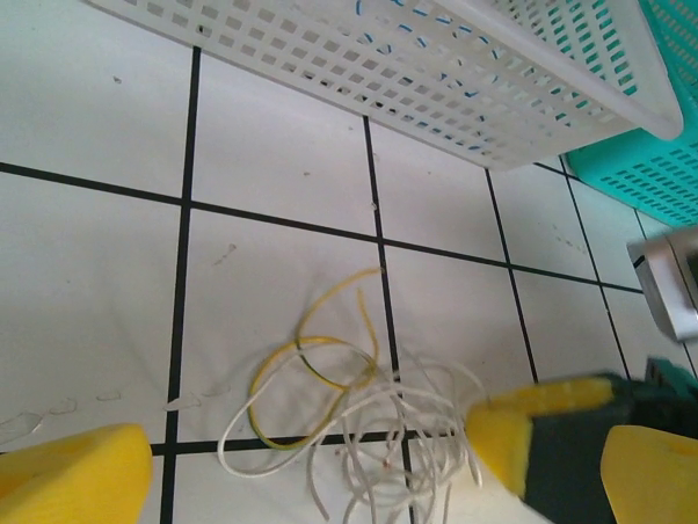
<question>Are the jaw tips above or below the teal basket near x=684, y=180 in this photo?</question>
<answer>The jaw tips appear below the teal basket near x=684, y=180 in the photo.</answer>
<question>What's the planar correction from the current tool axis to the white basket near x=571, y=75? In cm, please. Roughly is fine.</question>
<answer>It's 9cm to the right and 6cm up.</answer>
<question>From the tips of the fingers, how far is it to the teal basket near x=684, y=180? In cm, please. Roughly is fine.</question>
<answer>approx 39cm</answer>
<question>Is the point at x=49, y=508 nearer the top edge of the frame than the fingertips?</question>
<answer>No.</answer>
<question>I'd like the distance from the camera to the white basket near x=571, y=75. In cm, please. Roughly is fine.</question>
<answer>About 20cm.</answer>
